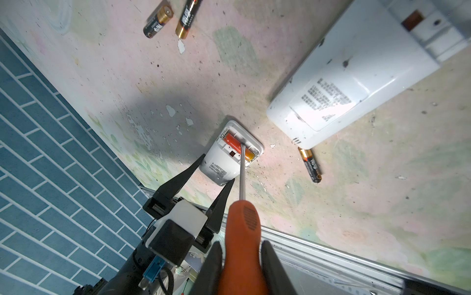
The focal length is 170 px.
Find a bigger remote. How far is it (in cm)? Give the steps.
Position in the image: (351, 76)
Edge pixels: (335, 22), (384, 102)
Apparent size = √((384 − 335)² + (102 − 22)²) = 94 px
True size ≈ 5.3 cm
Depth = focal length × true size / apparent size = 170 × 5.3 / 94 = 9.6 cm
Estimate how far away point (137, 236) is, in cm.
71.6
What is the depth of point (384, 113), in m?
0.119
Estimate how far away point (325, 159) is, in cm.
16.7
